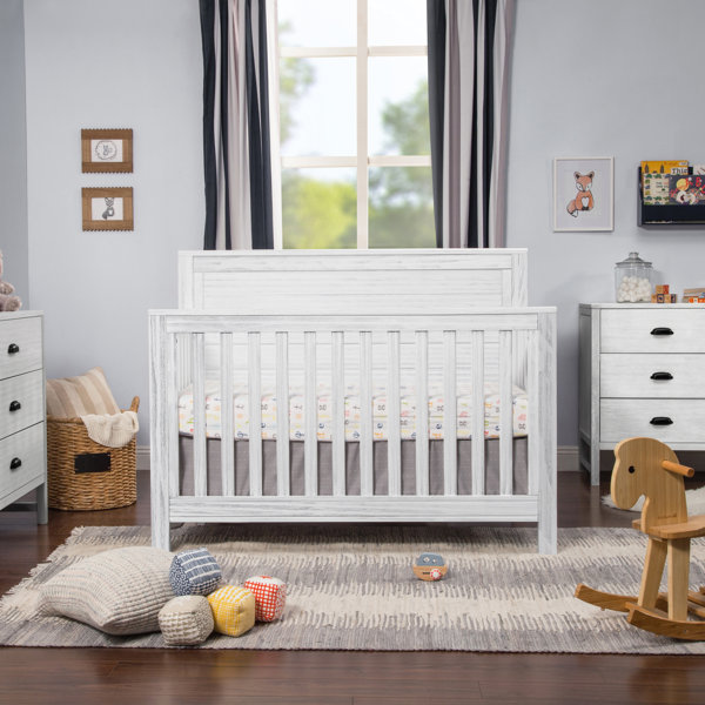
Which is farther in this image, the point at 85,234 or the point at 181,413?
the point at 85,234

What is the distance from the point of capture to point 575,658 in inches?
65.2

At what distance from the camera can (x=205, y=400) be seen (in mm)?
2395

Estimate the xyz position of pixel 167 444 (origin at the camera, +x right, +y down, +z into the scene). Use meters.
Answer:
(-0.54, 0.27, 2.39)

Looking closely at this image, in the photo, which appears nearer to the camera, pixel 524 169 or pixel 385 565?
pixel 385 565

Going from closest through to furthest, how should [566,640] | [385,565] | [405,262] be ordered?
[566,640], [385,565], [405,262]

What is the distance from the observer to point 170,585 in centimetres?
181

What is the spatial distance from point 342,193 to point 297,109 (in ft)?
1.43

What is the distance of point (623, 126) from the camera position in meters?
3.60

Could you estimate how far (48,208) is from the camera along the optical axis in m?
3.66

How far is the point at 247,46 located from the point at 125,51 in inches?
21.6

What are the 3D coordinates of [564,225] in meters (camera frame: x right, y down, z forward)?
(0.93, -0.56, 3.61)

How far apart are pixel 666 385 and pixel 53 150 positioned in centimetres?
280

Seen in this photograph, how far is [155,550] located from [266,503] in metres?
0.49

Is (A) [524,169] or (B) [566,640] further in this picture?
(A) [524,169]

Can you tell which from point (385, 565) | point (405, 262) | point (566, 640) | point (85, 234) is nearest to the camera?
point (566, 640)

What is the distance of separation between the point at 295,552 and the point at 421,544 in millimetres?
378

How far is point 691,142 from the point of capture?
3592 millimetres

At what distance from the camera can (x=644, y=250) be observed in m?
3.63

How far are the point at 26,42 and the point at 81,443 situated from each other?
6.14 ft

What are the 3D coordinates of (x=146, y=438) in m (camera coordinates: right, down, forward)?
(-0.94, 0.39, 3.74)

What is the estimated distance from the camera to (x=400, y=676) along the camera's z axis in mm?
1582

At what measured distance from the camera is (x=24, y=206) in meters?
3.63
